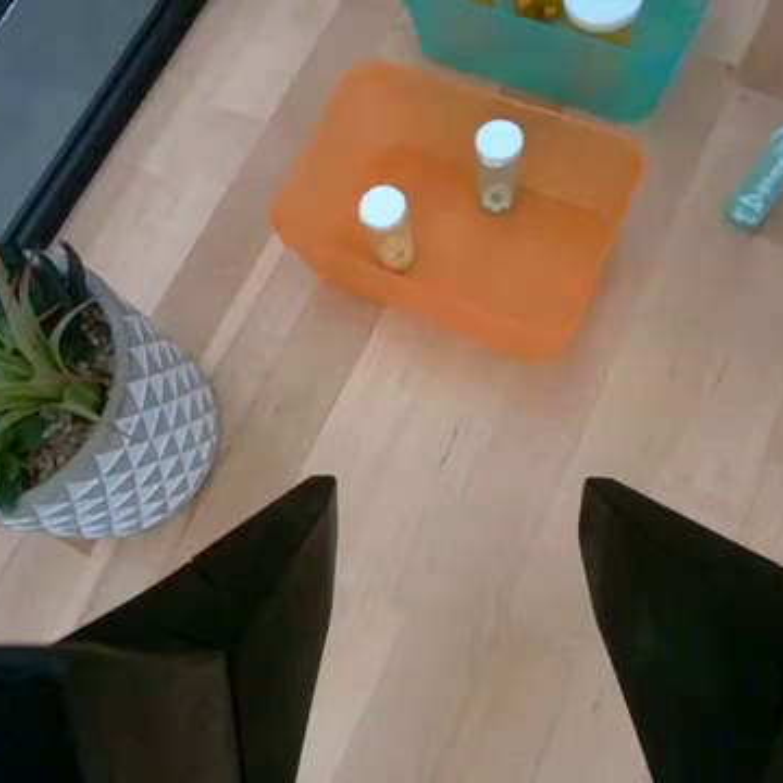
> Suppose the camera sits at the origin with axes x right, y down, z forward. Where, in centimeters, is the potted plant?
-15.1, 0.3, 29.4
